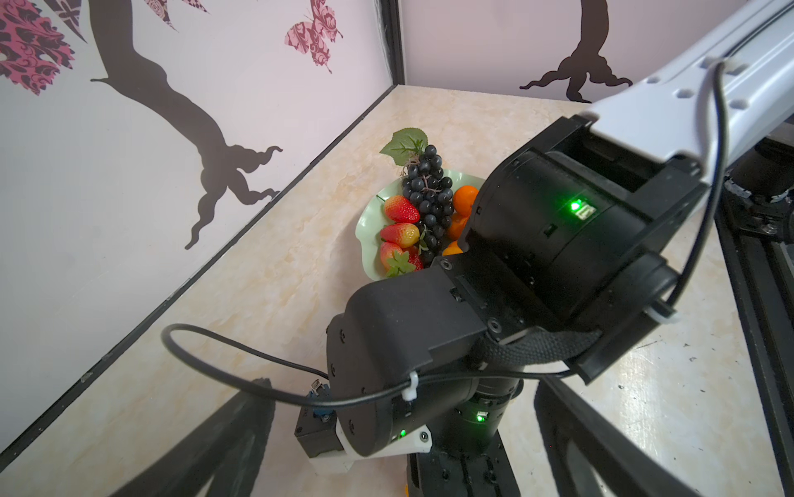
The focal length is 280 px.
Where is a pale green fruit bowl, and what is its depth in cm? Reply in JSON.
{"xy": [373, 220], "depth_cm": 42.1}
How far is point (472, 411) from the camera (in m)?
0.171
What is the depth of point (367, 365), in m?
0.113
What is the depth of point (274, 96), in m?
0.562
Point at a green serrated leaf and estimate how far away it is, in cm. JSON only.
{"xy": [409, 140], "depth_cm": 43.3}
